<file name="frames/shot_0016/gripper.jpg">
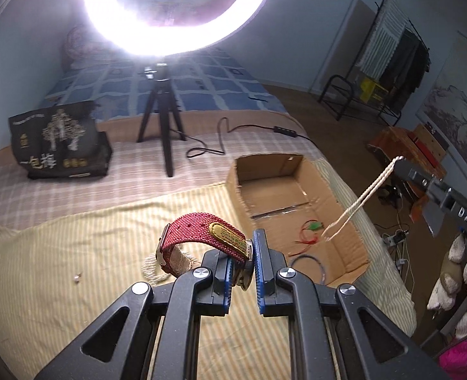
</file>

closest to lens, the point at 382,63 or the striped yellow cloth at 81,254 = the striped yellow cloth at 81,254
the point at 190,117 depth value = 49.0 centimeters
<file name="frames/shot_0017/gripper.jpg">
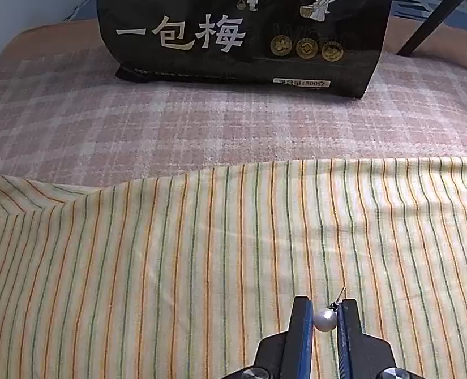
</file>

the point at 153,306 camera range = 17.6 centimeters
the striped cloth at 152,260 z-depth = 19.2 centimeters
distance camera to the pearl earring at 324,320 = 11.2 centimeters
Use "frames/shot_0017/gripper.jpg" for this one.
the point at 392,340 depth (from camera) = 15.6 centimeters
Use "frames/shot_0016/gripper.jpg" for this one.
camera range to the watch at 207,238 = 8.6 centimeters
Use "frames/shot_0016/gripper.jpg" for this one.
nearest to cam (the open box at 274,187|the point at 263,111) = the open box at 274,187
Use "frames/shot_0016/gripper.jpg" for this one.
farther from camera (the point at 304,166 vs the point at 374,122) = the point at 374,122
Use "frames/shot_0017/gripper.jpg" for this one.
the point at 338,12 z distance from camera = 22.9 centimeters
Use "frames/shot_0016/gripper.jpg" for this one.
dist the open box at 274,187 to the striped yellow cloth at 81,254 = 37.0 centimeters
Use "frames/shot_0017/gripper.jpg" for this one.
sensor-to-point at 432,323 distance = 15.9 centimeters
